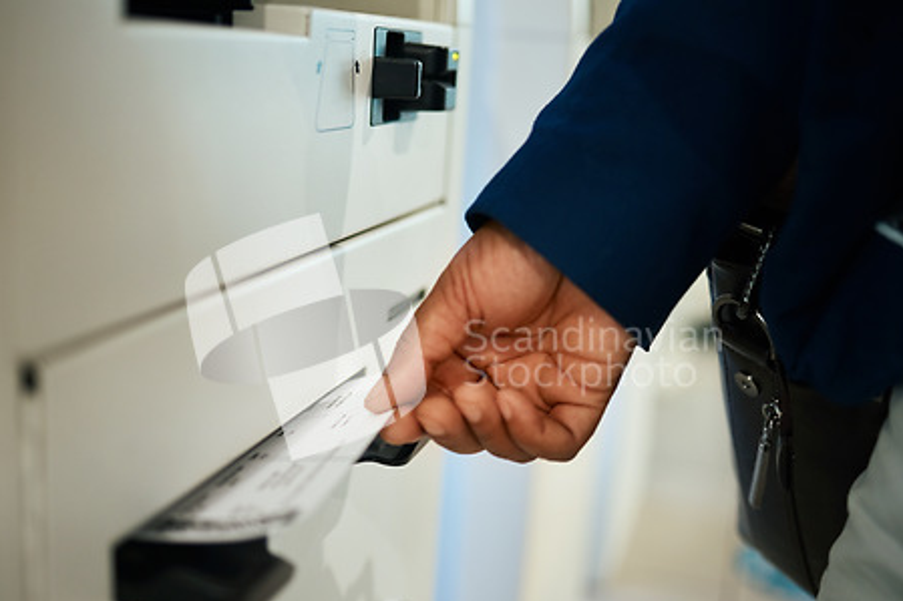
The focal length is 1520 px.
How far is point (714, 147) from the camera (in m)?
0.988
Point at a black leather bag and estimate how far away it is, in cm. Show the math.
Position in the image: (781, 423)
Edge pixels: (737, 230), (817, 587)
Size in pixels = √((817 − 737)² + (587 − 230)²) = 366 px
Real size ≈ 27.0 cm
Distance from the camera = focal length × real size ÷ size in pixels = 1520 × 27.0 ÷ 366 = 112.1 cm
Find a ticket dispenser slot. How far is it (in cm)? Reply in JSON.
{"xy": [214, 565], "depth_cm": 86.1}
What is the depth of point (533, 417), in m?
1.061
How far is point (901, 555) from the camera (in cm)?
89.7
